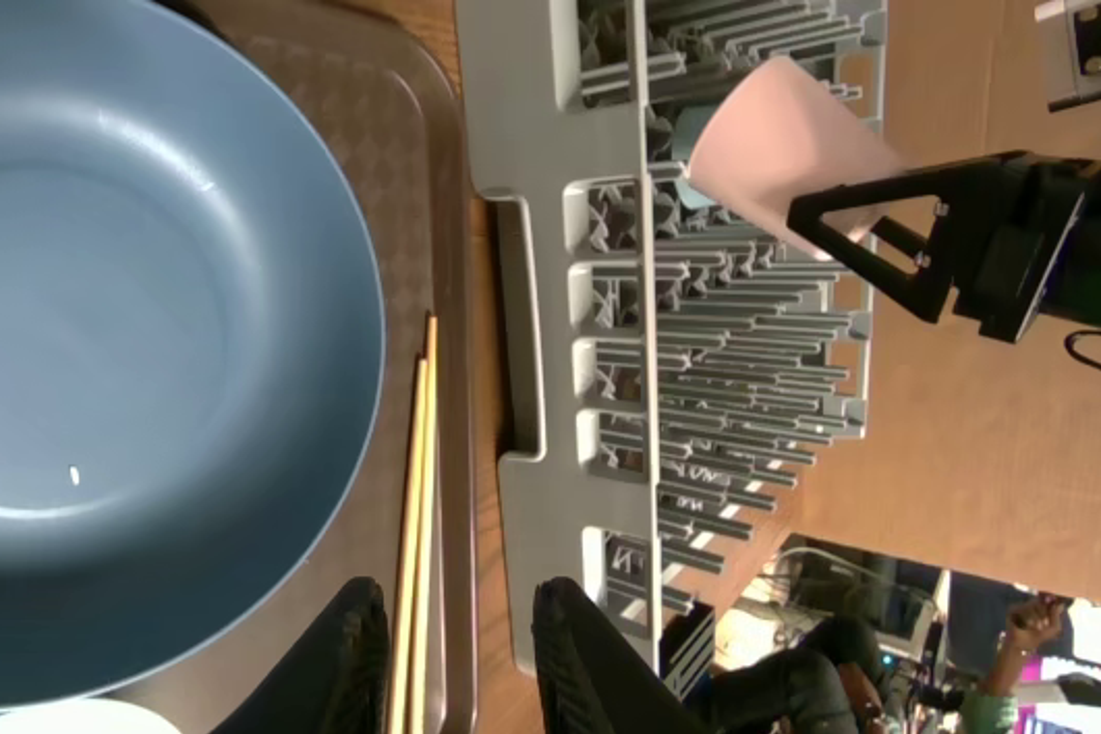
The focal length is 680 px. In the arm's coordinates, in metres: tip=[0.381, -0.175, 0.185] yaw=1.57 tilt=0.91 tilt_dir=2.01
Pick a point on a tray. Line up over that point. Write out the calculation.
Tray: pixel (363, 81)
Going straight down, the gripper lands at: (26, 432)
Offset right in the image: about 0.141 m
Offset up in the image: about 0.142 m
Image right, in the arm's axes = (cos(yaw), sin(yaw)) = (cos(1.57), sin(1.57)) = (0.001, 1.000)
Image up, in the arm's axes = (-sin(yaw), cos(yaw)) = (-1.000, 0.001)
Move = offset right * image right + offset up * image up = 0.141 * (0.001, 1.000) + 0.142 * (-1.000, 0.001) = (-0.142, 0.141) m
Goal = tip + move = (0.381, -0.175) + (-0.142, 0.141) = (0.239, -0.034) m
Length of the move = sqrt((-0.142)^2 + 0.141^2) = 0.200 m
Lined up already (within 0.02 m)? 0.200 >= 0.02, so no
